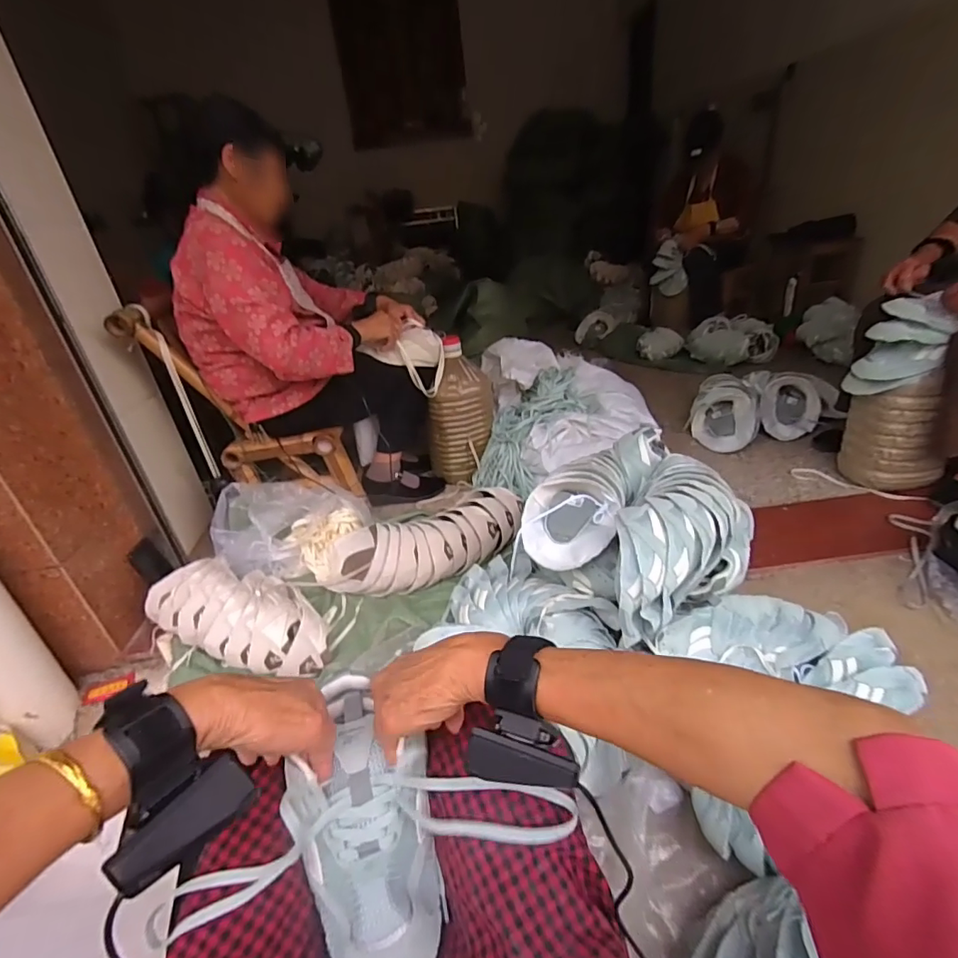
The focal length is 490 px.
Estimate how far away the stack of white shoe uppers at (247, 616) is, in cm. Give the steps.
Endpoints: (148, 592), (328, 651)
True span: about 38.3 cm
Span in the image = sqrt((328 - 148)^2 + (651 - 592)^2) = 189 px
Depth = focal length * true span / span in the image = 490 * 38.3 / 189 = 99.3 cm
